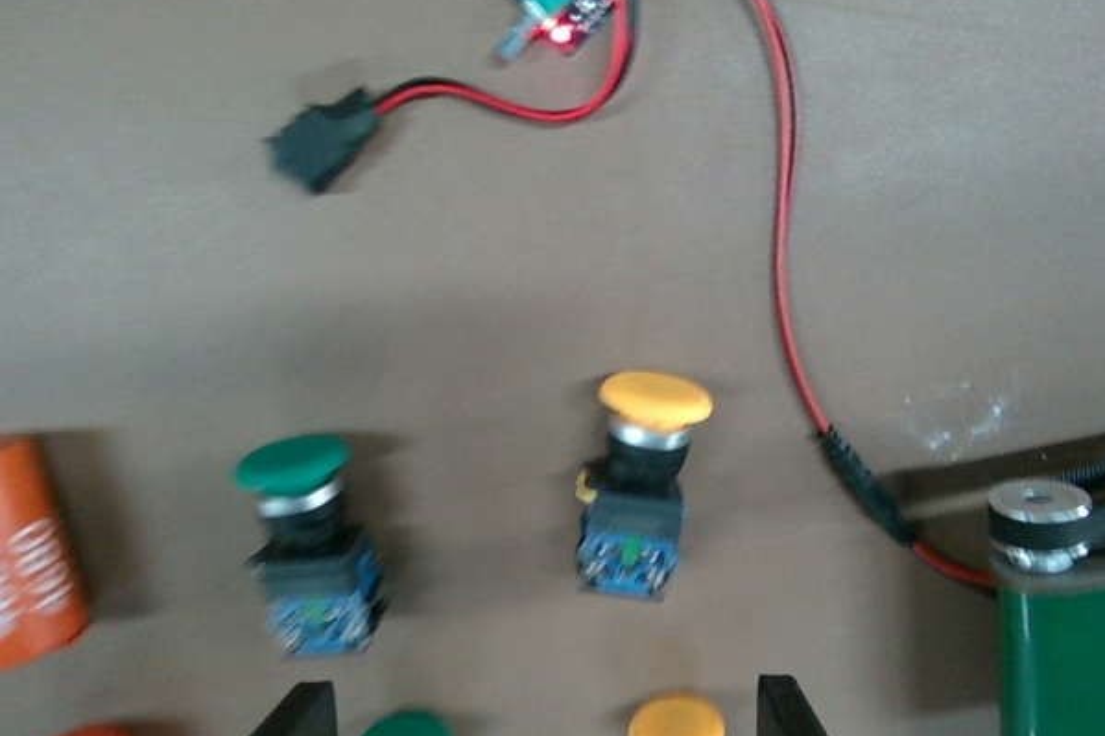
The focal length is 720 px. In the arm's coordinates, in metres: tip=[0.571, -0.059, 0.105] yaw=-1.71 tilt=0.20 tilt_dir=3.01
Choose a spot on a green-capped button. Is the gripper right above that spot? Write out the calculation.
Green-capped button: at (288, 467)
Spot straight below the gripper: (568, 496)
Offset right in the picture ≈ -0.095 m
Offset up in the picture ≈ 0.024 m
Picture right, in the arm's axes = (cos(yaw), sin(yaw)) = (cos(-1.71), sin(-1.71)) = (-0.139, -0.990)
Picture up, in the arm's axes = (-sin(yaw), cos(yaw)) = (0.990, -0.139)
Move = offset right × picture right + offset up × picture up = -0.095 × (-0.139, -0.990) + 0.024 × (0.990, -0.139) = (0.037, 0.091) m
New position = tip + move = (0.571, -0.059) + (0.037, 0.091) = (0.608, 0.032) m
Length of the move = √(0.037² + 0.091²) = 0.098 m
Lined up (within 0.02 m)? 0.098 ≥ 0.02, so no
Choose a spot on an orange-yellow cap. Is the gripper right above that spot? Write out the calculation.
Orange-yellow cap: at (677, 729)
Spot straight below the gripper: (568, 496)
Offset right in the picture ≈ 0.042 m
Offset up in the picture ≈ -0.095 m
Picture right, in the arm's axes = (cos(yaw), sin(yaw)) = (cos(-1.71), sin(-1.71)) = (-0.139, -0.990)
Picture up, in the arm's axes = (-sin(yaw), cos(yaw)) = (0.990, -0.139)
Move = offset right × picture right + offset up × picture up = 0.042 × (-0.139, -0.990) + (-0.095) × (0.990, -0.139) = (-0.100, -0.028) m
New position = tip + move = (0.571, -0.059) + (-0.100, -0.028) = (0.471, -0.087) m
Length of the move = √((-0.100)² + (-0.028)²) = 0.104 m
Lined up (within 0.02 m)? 0.104 ≥ 0.02, so no
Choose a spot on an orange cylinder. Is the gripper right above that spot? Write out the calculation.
Orange cylinder: at (43, 602)
Spot straight below the gripper: (568, 496)
Offset right in the picture ≈ -0.191 m
Offset up in the picture ≈ -0.024 m
Picture right, in the arm's axes = (cos(yaw), sin(yaw)) = (cos(-1.71), sin(-1.71)) = (-0.139, -0.990)
Picture up, in the arm's axes = (-sin(yaw), cos(yaw)) = (0.990, -0.139)
Move = offset right × picture right + offset up × picture up = -0.191 × (-0.139, -0.990) + (-0.024) × (0.990, -0.139) = (0.003, 0.192) m
New position = tip + move = (0.571, -0.059) + (0.003, 0.192) = (0.574, 0.133) m
Length of the move = √(0.003² + 0.192²) = 0.192 m
Lined up (within 0.02 m)? 0.192 ≥ 0.02, so no
